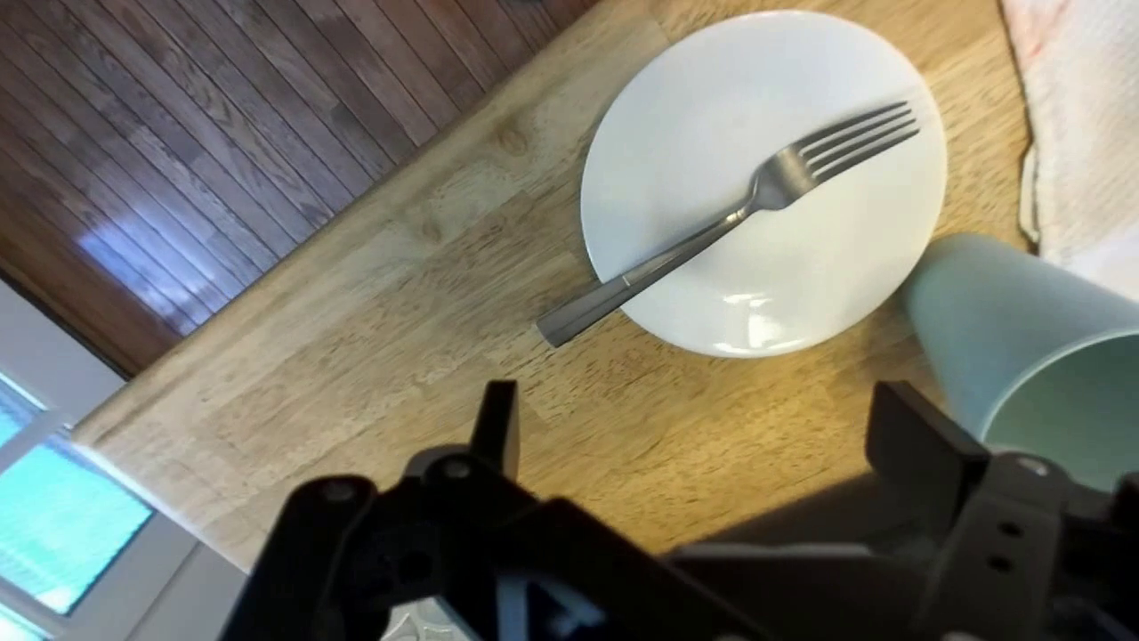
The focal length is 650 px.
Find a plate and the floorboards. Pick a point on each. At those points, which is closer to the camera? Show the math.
Plate: at (711, 143), depth ≈ 32.1 cm
Floorboards: at (240, 134), depth ≈ 133.5 cm
Compare the depths: 32.1 < 133.5
Closer: plate
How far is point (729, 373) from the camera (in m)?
0.386
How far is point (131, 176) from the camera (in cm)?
140.0
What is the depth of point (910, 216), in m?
0.322
